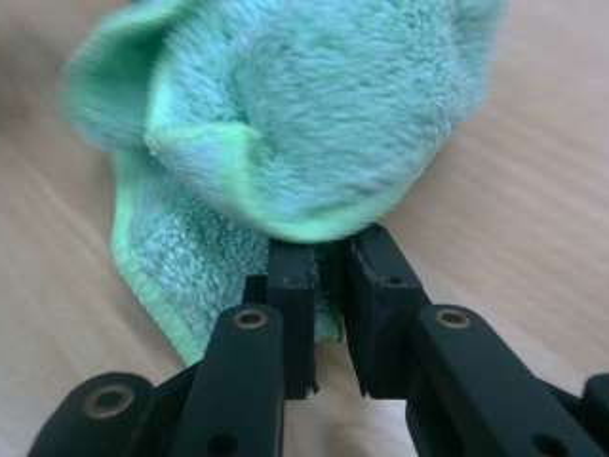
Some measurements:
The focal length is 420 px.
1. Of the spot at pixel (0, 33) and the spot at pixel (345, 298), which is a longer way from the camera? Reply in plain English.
When the spot at pixel (0, 33) and the spot at pixel (345, 298) are compared by camera distance, the farther is the spot at pixel (0, 33).
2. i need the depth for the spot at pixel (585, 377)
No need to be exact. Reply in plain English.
The camera is separated from the spot at pixel (585, 377) by 11 cm.
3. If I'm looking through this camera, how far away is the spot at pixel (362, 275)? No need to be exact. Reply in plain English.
The spot at pixel (362, 275) has a depth from the camera of 8 cm.
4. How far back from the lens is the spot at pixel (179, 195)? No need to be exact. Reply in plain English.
Measured from the camera, the spot at pixel (179, 195) is 11 cm away.
